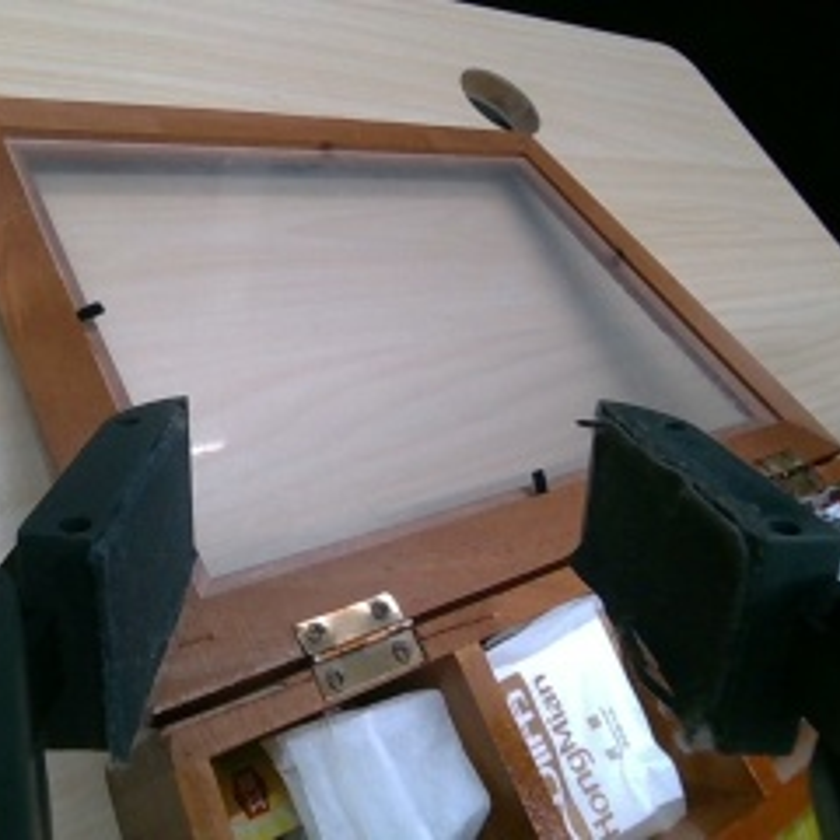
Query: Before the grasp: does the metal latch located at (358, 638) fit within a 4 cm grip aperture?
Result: Yes.
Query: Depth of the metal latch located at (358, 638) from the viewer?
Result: It's roughly 15.1 cm from the lens.
